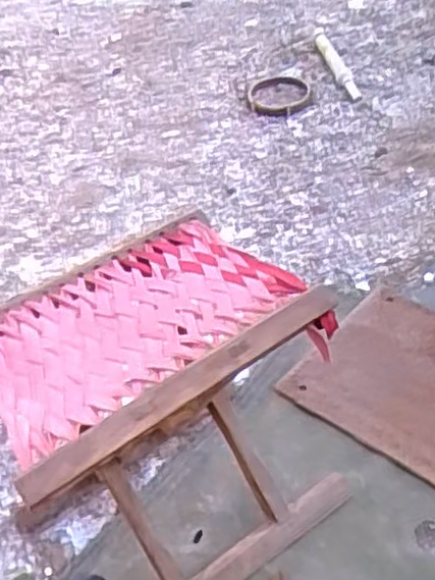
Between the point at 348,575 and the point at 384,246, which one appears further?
the point at 384,246

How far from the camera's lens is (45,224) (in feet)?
4.405

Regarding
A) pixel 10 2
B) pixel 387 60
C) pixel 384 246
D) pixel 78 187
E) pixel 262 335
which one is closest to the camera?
pixel 262 335

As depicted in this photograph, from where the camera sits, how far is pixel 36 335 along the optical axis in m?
0.692

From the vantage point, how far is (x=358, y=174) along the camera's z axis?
4.348ft

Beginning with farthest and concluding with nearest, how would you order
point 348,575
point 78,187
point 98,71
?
point 98,71 > point 78,187 > point 348,575

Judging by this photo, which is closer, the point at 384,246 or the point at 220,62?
the point at 384,246

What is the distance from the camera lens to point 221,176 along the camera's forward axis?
4.469 ft

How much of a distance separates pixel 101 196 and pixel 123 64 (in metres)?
0.523

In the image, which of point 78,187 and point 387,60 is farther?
point 387,60

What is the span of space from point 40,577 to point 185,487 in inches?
7.66

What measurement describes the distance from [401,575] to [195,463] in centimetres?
28.4

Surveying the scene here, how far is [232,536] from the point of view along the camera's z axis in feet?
2.646

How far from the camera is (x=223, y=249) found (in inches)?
29.34

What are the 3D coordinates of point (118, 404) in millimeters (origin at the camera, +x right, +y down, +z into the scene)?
(-82, 95, 597)

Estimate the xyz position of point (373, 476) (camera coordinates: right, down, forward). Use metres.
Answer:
(0.185, 0.221, 0.847)

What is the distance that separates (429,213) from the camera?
1.215 meters

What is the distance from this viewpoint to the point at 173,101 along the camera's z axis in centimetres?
158.1

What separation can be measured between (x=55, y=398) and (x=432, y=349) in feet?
1.819

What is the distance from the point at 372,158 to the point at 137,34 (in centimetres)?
81.9

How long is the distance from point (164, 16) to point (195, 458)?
4.434ft

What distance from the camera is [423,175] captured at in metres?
1.296

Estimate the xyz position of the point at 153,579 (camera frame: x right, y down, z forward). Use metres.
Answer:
(-0.072, 0.326, 0.807)
